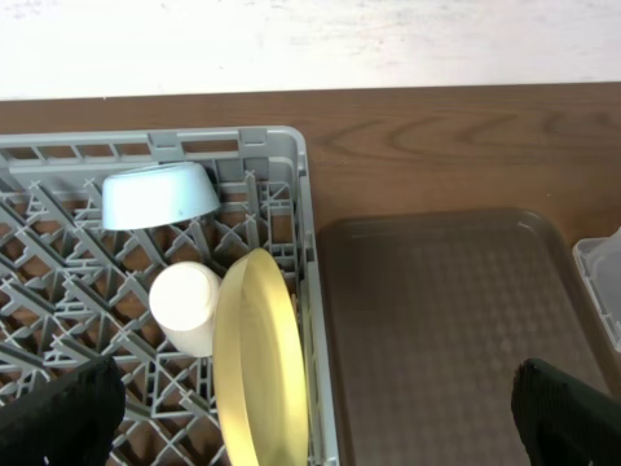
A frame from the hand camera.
The distance separating the spot at (135, 159) and the light blue bowl seen at (159, 196) is roughly 111 millimeters.
The depth of the cream cup seen at (188, 307) is 335 millimeters.
Measured point to point, the spot at (610, 369) and the cream cup seen at (188, 307) are 430 millimeters apart.
In the real scene, the yellow plate seen at (265, 363) and the spot at (395, 330) are separated by 178 millimeters, point to point.
Of the spot at (610, 369) and the yellow plate seen at (265, 363), the one in front from the camera's view is the yellow plate seen at (265, 363).
The camera sees the spot at (382, 25) at a depth of 553 millimeters.
Of the spot at (586, 291) and the light blue bowl seen at (159, 196), the one nearer the lens is the light blue bowl seen at (159, 196).
Along the camera's viewing axis, the spot at (135, 159) is 474 millimeters out.
